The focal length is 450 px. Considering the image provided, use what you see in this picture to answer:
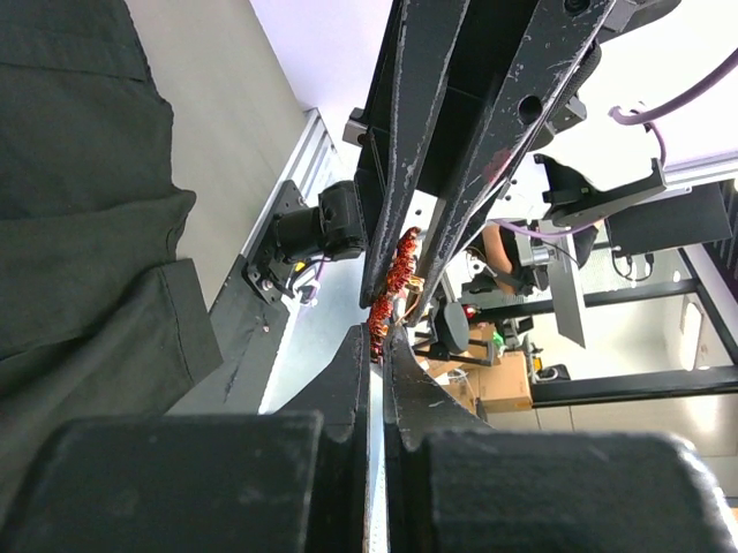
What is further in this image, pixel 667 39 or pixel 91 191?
pixel 667 39

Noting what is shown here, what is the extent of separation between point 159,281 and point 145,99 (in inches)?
6.47

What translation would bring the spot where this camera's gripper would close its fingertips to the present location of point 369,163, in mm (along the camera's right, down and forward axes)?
(-3, -67, 40)

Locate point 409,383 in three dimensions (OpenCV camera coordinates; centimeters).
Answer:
(0.7, 2.2, 9.3)

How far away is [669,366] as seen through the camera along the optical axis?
367.1cm

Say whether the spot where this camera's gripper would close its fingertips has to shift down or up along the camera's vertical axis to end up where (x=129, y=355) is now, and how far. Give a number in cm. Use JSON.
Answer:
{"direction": "down", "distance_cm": 4.2}

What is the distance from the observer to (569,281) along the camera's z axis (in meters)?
1.07

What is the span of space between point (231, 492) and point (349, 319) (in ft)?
2.48

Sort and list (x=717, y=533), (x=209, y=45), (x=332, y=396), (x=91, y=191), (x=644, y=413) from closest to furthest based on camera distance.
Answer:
(x=717, y=533) < (x=332, y=396) < (x=91, y=191) < (x=209, y=45) < (x=644, y=413)

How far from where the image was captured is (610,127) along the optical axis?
36.5 centimetres

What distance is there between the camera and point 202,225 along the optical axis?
46.9 cm

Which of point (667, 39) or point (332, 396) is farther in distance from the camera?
point (667, 39)

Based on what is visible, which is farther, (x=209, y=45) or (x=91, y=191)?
(x=209, y=45)

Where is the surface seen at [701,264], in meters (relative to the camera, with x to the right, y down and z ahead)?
(2.721, -0.108, 3.710)

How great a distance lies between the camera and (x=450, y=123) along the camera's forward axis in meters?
0.17

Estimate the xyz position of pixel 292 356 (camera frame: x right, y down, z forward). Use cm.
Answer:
(-10.7, 10.2, 58.1)

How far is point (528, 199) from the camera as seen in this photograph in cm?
49.4

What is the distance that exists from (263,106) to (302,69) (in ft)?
0.48

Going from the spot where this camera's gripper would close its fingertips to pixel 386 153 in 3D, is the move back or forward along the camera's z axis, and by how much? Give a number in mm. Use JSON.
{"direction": "forward", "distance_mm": 31}

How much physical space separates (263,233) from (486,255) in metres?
1.19

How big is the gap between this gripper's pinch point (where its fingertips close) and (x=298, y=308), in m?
0.48

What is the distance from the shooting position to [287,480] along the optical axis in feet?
0.11

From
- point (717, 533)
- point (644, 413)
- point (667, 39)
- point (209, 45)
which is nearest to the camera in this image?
point (717, 533)

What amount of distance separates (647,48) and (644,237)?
1.360 ft

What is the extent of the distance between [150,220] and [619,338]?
4382 mm

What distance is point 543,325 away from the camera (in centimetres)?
440.0

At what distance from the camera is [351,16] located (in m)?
0.66
